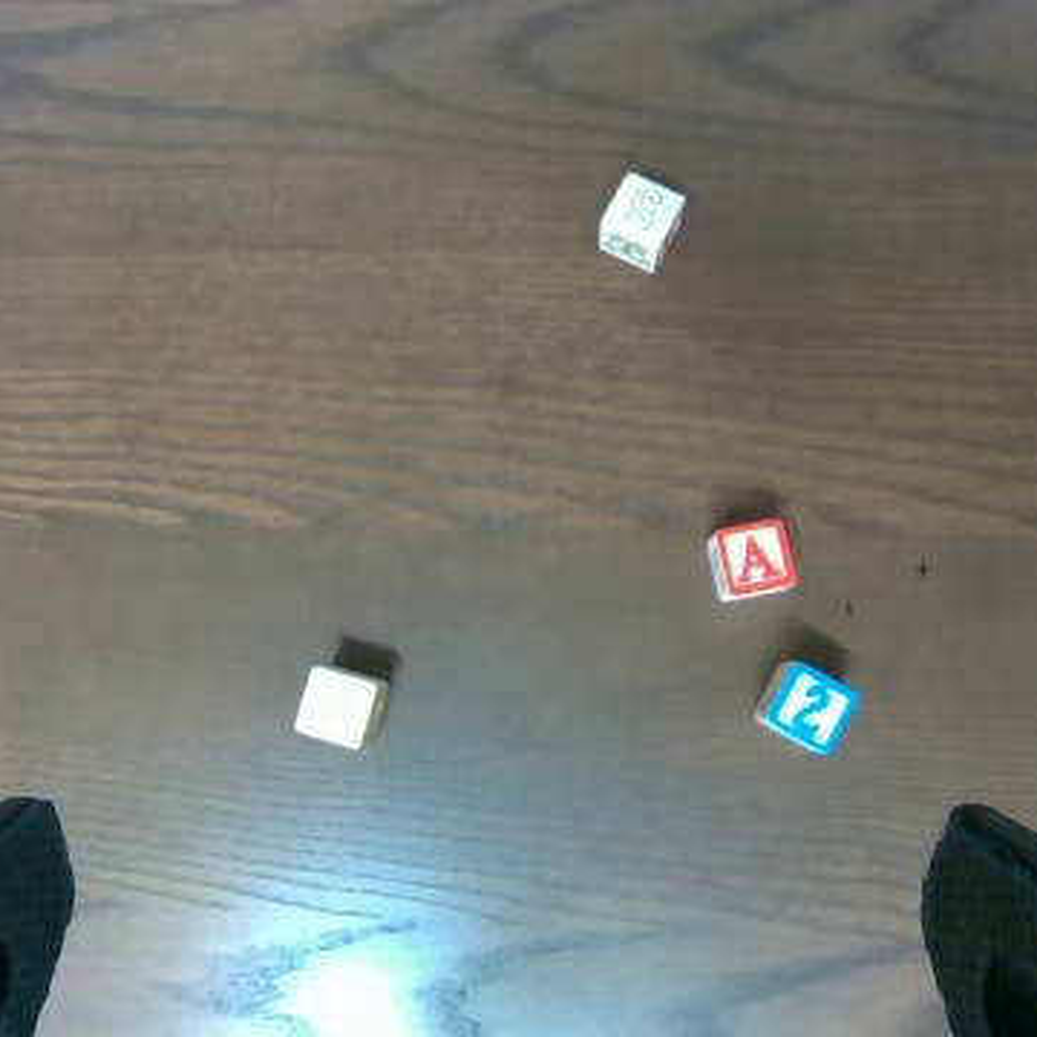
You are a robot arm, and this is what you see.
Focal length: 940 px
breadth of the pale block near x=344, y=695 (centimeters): 3
